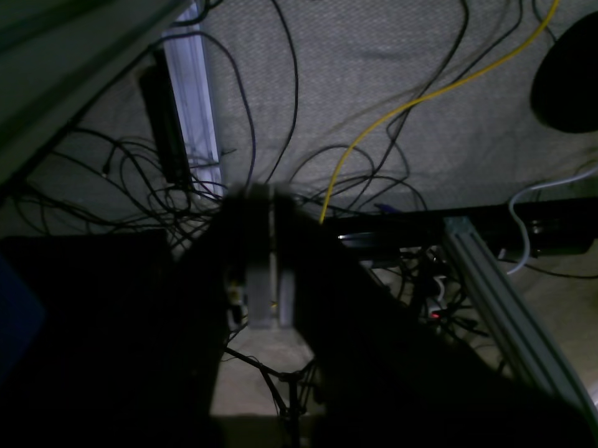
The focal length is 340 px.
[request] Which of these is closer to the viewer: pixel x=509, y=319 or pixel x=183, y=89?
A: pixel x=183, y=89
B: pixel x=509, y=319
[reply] A
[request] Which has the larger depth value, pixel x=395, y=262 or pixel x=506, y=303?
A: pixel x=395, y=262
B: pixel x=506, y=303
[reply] A
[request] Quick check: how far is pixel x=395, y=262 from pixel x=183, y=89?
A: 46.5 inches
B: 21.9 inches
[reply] B
